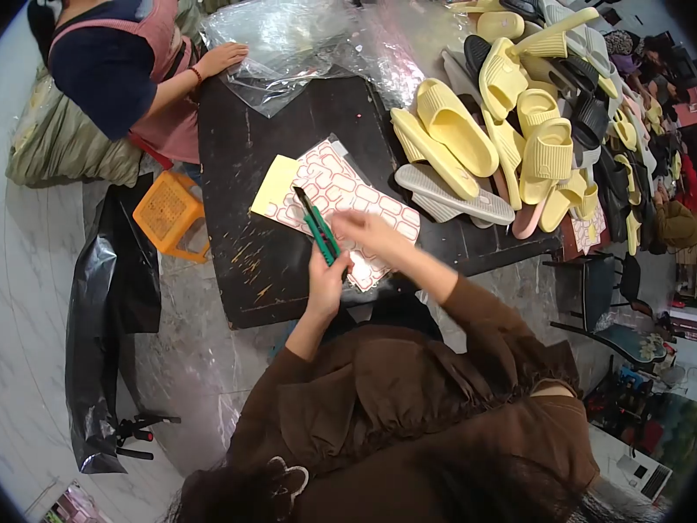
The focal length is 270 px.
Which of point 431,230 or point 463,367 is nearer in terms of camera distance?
point 463,367

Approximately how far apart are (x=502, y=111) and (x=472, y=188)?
7.58 inches

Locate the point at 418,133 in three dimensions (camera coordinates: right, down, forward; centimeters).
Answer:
(14.6, -26.4, 49.4)

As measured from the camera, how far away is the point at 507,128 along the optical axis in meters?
0.43

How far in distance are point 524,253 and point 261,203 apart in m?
0.69

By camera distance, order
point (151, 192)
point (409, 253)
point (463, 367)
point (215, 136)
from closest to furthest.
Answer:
1. point (463, 367)
2. point (409, 253)
3. point (215, 136)
4. point (151, 192)

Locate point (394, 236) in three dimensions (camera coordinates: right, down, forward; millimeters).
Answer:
(68, -37, 390)

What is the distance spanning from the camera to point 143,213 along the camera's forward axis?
88.7cm

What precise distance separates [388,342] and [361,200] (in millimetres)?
353

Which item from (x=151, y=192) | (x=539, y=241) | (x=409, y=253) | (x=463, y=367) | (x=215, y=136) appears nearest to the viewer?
(x=463, y=367)

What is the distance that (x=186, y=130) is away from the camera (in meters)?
0.62

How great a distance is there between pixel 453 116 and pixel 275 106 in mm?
398

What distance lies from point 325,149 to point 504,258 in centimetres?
52.9

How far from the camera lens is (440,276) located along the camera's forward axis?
381mm

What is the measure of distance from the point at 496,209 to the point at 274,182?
18.85 inches

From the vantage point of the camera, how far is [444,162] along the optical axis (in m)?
0.48

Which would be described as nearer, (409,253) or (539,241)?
(409,253)

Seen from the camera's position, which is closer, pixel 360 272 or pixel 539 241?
pixel 360 272

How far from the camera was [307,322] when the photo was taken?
39.7 cm

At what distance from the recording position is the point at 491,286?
1.54 metres

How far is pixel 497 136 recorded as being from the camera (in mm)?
429

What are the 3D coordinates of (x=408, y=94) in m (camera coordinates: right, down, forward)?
(0.149, -0.411, 0.552)

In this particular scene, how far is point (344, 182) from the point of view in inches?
21.37
